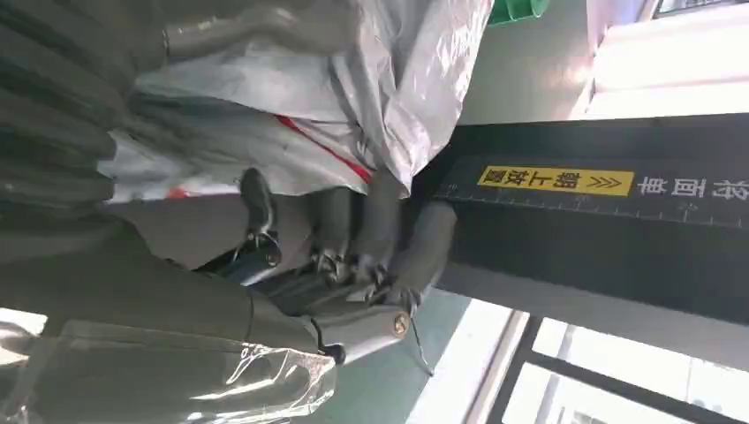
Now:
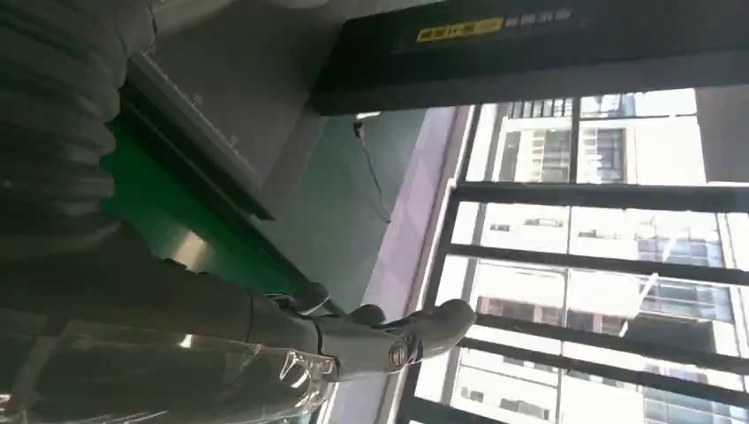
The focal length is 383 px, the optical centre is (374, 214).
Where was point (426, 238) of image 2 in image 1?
[501, 339]
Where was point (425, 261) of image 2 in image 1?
[496, 366]
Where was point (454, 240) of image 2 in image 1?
[535, 348]
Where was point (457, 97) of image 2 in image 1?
[532, 302]
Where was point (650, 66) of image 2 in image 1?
out of view
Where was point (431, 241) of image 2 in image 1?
[507, 344]
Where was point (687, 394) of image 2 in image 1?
out of view
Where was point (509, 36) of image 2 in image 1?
[648, 216]
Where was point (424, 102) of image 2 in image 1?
[473, 291]
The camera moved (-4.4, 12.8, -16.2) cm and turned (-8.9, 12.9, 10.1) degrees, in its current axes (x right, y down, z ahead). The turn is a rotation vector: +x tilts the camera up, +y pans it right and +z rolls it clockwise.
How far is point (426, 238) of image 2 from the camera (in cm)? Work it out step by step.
Same point in image 1: (501, 339)
Lens distortion: small
With the camera's turn undone = (501, 339) rotated by (8.9, -12.9, -10.1) degrees = (421, 257)
Disparity in y = 257 - 238 = 19 px
Pixels from centre = 257 - 214 = 43 px
Depth = (focal length * move down - pixels from centre * move ahead) / disparity = (383 * 12.8 - 43 * (-16.2)) / 19 = (4902.4 - (-696.6)) / 19 = 5599 / 19 = 294.7 cm
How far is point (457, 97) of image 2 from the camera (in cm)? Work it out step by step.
Same point in image 1: (532, 302)
Lens distortion: small
With the camera's turn undone = (532, 302) rotated by (8.9, -12.9, -10.1) degrees = (443, 218)
Disparity in y = 218 - 97 = 121 px
Pixels from centre = 218 - 214 = 4 px
Depth = (focal length * move down - pixels from centre * move ahead) / disparity = (383 * 12.8 - 4 * (-16.2)) / 121 = (4902.4 - (-64.8)) / 121 = 4967.2 / 121 = 41.1 cm
